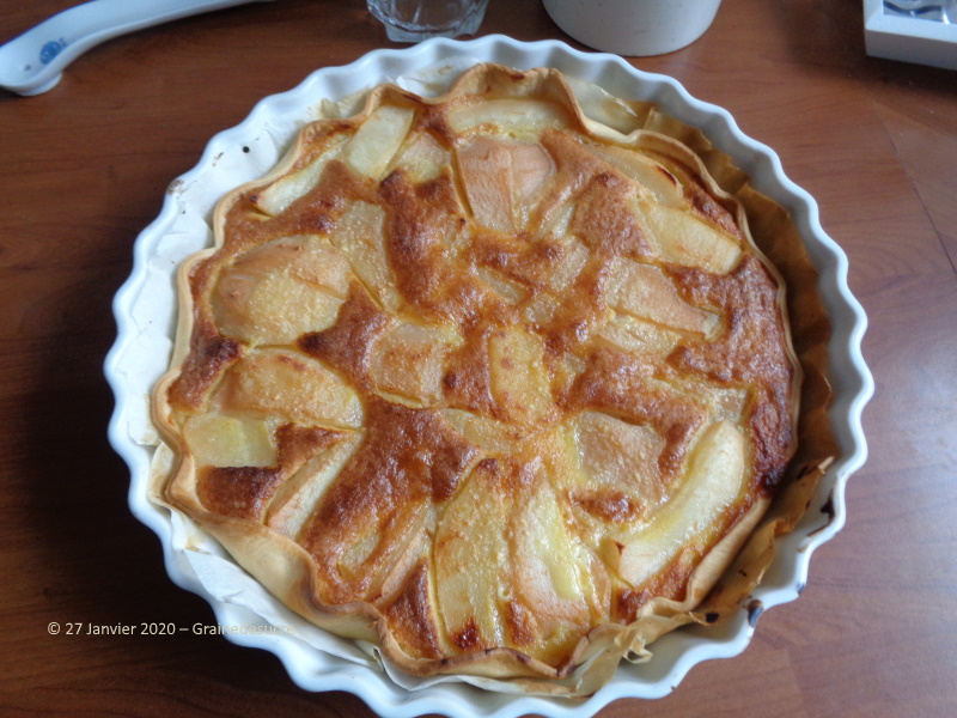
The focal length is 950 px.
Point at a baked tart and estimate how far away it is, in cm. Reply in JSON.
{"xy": [498, 381], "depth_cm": 37.7}
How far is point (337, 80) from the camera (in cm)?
44.5
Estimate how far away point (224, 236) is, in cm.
41.1
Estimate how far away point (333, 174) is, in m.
0.422
